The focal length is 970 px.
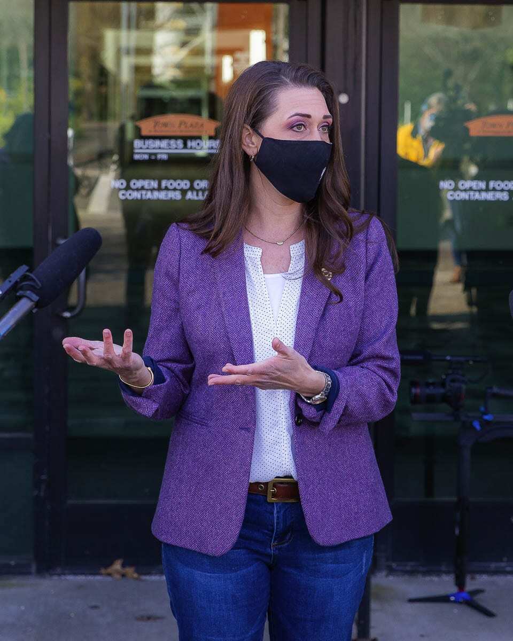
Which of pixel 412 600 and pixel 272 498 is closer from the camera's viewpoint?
pixel 272 498

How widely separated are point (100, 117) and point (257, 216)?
87.0 inches

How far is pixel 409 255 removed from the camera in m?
4.59

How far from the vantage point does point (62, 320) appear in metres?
4.54

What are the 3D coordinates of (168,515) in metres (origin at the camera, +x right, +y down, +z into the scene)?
(-0.21, 0.47, 2.35)

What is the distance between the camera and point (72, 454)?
15.3 feet

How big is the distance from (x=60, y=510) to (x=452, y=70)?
109 inches

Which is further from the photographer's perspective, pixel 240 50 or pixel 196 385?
pixel 240 50

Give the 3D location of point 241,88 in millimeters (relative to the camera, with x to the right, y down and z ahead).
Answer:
(-37, -580, 2418)

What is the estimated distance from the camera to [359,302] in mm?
2348

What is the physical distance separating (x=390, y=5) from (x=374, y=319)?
2.51 m

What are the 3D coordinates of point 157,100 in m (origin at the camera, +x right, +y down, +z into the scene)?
(-0.46, -1.02, 4.46)

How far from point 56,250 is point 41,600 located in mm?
2656

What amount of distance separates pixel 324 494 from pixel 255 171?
2.78 feet

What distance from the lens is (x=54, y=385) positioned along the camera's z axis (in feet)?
15.0

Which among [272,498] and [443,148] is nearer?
[272,498]

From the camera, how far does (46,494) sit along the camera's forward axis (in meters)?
4.61

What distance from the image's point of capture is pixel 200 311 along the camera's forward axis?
2.35 metres

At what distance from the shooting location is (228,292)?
2.34 meters

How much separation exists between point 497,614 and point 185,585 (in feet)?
8.10

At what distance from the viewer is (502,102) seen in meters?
4.48
